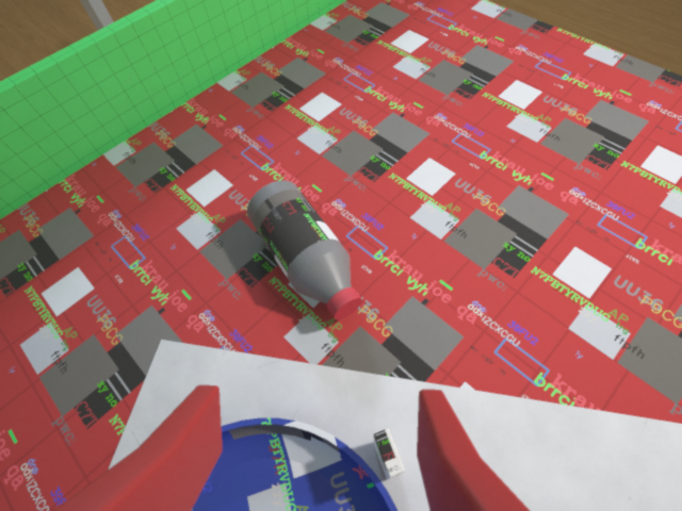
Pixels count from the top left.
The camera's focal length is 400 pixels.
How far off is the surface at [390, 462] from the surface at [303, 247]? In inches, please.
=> approx. 7.3 in
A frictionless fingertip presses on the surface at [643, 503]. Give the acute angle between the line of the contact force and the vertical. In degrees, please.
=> approx. 0°
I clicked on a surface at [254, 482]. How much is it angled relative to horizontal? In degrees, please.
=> approx. 0°
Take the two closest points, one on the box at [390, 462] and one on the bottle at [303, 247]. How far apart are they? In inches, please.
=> approx. 4.1 in
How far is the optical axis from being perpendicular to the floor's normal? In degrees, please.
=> approx. 60°
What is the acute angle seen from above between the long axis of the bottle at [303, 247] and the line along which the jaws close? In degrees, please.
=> approx. 56°
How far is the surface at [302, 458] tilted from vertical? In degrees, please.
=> approx. 64°
